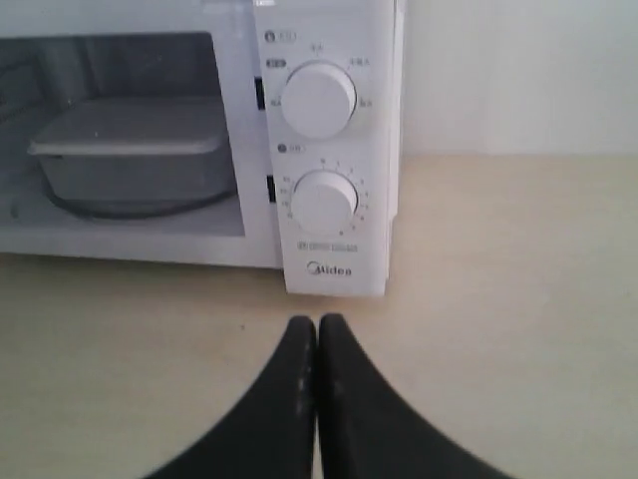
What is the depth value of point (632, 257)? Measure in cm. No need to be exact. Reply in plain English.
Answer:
45 centimeters or so.
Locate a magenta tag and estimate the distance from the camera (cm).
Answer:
I don't see any magenta tag in this image.
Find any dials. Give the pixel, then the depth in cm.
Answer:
(319, 100), 30 centimeters
